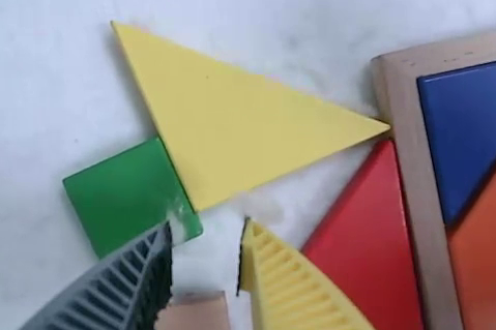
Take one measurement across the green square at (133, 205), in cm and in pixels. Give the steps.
Real span ≈ 3.6 cm
Edges: (84, 228), (180, 183)
Span in the image = √((180 − 84)² + (228 − 183)²) = 106 px
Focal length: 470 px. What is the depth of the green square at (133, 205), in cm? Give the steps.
Distance from the camera = focal length × real span / span in the image = 470 × 3.6 / 106 = 16.0 cm
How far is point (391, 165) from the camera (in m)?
0.154
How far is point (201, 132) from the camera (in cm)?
15.6
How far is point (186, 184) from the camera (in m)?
0.156
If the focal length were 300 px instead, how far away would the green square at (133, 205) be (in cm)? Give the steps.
Distance from the camera = focal length × real span / span in the image = 300 × 3.6 / 106 = 10.2 cm
